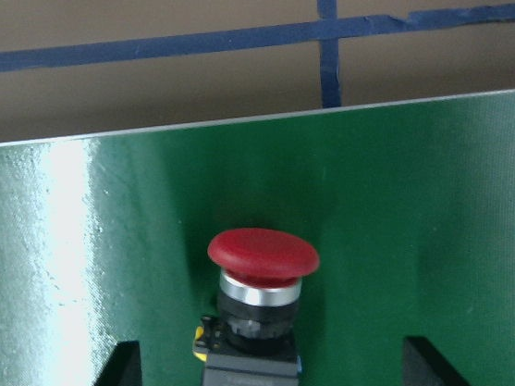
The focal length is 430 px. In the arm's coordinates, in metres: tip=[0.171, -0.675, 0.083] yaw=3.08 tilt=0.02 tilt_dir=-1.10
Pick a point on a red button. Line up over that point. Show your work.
Red button: pixel (263, 257)
Going straight down, the gripper lands at: (268, 347)
Error right in the image ≈ -0.001 m
Error up in the image ≈ 0.035 m
Image right, in the arm's axes = (cos(yaw), sin(yaw)) = (cos(3.08), sin(3.08)) = (-0.998, 0.062)
Image up, in the arm's axes = (-sin(yaw), cos(yaw)) = (-0.062, -0.998)
Move = error right × image right + error up × image up = -0.001 × (-0.998, 0.062) + 0.035 × (-0.062, -0.998) = (-0.001, -0.035) m
New position = tip + move = (0.171, -0.675) + (-0.001, -0.035) = (0.170, -0.710) m
Distance to move = √((-0.001)² + (-0.035)²) = 0.035 m
Lined up already (within 0.02 m)? 0.035 ≥ 0.02, so no
